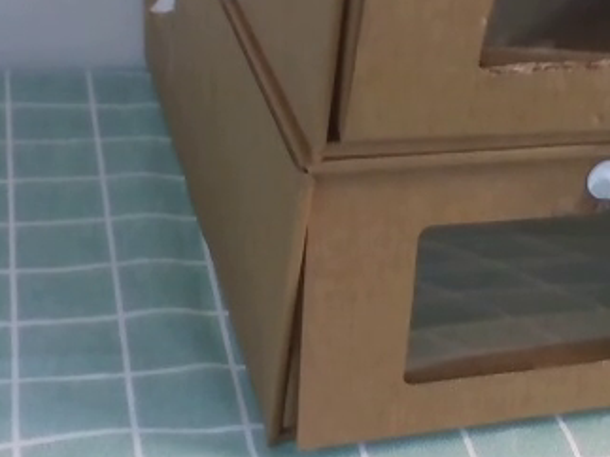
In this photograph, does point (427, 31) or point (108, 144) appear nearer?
point (427, 31)

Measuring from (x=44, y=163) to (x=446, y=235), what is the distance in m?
0.280

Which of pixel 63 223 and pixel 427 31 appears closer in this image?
pixel 427 31

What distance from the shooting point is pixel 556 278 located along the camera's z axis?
1.569ft

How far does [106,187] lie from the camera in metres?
0.627

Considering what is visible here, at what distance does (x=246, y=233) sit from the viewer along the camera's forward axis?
503mm

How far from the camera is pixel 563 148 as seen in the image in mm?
428

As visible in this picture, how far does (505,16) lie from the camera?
390 millimetres

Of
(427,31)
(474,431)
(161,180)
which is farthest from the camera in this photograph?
(161,180)

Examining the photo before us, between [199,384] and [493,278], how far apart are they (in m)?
0.140

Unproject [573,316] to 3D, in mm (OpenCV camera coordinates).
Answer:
(117, 38, 491)

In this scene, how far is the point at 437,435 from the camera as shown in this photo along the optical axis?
494 mm

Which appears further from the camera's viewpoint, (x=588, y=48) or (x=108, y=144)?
(x=108, y=144)

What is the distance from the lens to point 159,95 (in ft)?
2.278

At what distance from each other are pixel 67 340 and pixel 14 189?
4.92 inches

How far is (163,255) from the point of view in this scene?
1.911ft

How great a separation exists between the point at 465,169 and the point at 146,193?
0.817 ft

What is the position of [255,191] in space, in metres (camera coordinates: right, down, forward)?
(-0.020, -0.015, 0.481)

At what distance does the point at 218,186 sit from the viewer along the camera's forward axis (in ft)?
1.819

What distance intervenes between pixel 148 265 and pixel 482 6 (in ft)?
0.830

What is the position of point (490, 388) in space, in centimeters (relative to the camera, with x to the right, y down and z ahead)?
(8.0, 6.9, 48.8)

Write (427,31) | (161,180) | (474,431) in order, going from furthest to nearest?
(161,180) > (474,431) > (427,31)

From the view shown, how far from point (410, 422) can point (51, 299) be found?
182 millimetres
